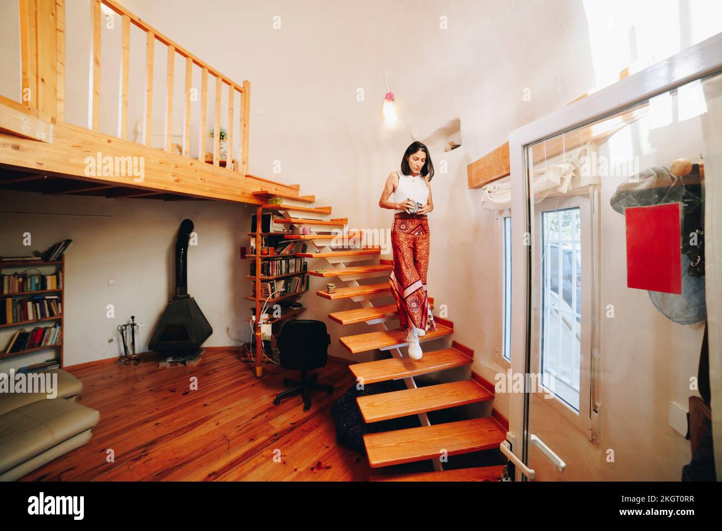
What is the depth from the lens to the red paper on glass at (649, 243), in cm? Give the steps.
Edges: (652, 205), (653, 291)
Real size parallel to the image plane: about 26.4 cm
Size in the image = sqrt((653 - 652)^2 + (291 - 205)^2) = 86 px
Focal length: about 250 px
Depth = focal length * real size / size in the image = 250 * 26.4 / 86 = 76.7 cm
